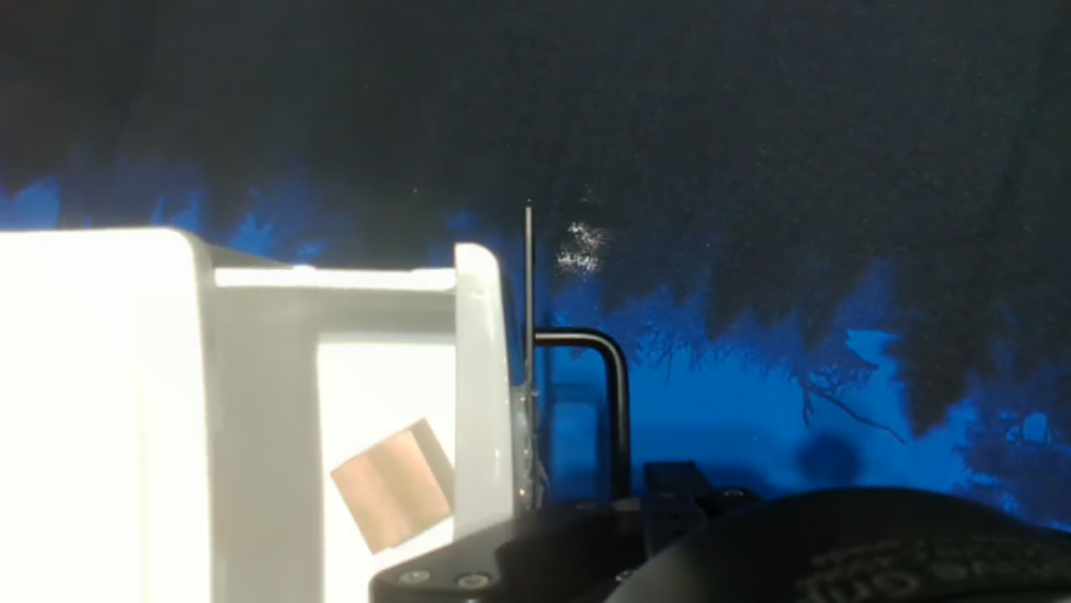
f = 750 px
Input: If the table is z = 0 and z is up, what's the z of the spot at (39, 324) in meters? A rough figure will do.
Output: 0.20 m
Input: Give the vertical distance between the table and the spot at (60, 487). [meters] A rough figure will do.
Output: 0.20 m
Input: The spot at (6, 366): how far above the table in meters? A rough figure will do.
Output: 0.20 m
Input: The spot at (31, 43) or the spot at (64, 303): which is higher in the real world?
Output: the spot at (64, 303)
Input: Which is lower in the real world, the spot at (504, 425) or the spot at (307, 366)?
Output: the spot at (307, 366)
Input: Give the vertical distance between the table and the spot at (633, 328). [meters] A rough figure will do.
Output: 0.00 m
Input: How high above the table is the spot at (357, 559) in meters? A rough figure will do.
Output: 0.10 m
